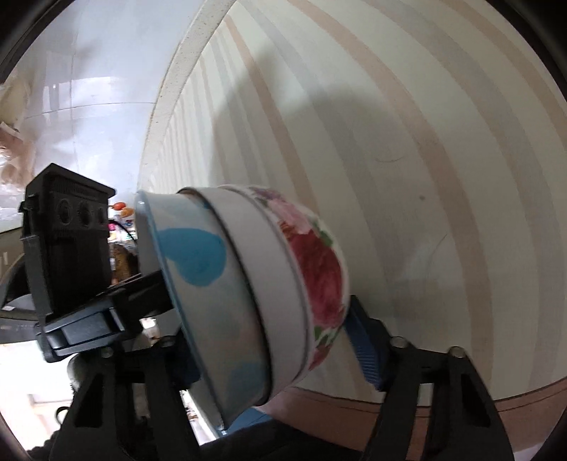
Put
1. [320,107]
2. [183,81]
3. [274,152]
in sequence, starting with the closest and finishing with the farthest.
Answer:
[320,107], [274,152], [183,81]

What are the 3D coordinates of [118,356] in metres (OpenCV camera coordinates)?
(-0.070, 0.050, 0.064)

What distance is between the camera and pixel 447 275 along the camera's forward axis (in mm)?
80

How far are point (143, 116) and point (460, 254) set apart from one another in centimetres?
50.8

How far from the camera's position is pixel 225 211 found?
0.070 metres

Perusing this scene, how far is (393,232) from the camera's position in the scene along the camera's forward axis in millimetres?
99

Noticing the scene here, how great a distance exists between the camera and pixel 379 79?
0.278 feet

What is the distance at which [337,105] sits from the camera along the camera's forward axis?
4.22 inches

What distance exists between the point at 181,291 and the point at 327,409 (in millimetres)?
180

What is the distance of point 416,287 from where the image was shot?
0.093m

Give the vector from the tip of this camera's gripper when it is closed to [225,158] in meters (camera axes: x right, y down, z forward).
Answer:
(-0.057, -0.118, 0.075)

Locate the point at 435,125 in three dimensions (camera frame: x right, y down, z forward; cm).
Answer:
(7.1, -5.3, 7.2)

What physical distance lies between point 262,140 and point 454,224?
14.4cm

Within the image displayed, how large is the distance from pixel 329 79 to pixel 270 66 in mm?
66

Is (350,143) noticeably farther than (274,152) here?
No

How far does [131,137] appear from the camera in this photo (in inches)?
14.25

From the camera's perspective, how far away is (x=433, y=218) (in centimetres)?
8.2

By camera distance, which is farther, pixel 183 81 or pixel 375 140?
pixel 183 81

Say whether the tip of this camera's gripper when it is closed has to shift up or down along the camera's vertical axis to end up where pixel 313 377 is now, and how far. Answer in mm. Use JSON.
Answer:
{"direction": "down", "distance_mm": 83}

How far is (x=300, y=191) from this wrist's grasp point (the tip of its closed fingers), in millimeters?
70

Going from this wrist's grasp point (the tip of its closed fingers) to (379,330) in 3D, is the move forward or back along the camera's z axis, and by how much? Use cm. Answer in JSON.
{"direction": "back", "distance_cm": 4.7}

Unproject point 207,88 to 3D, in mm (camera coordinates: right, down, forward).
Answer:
(-96, -195, 220)

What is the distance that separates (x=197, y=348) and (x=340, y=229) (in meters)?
0.098

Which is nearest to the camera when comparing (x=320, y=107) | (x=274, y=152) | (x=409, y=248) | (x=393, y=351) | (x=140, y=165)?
(x=393, y=351)

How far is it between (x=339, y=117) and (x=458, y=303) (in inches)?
4.66

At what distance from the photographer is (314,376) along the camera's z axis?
159mm
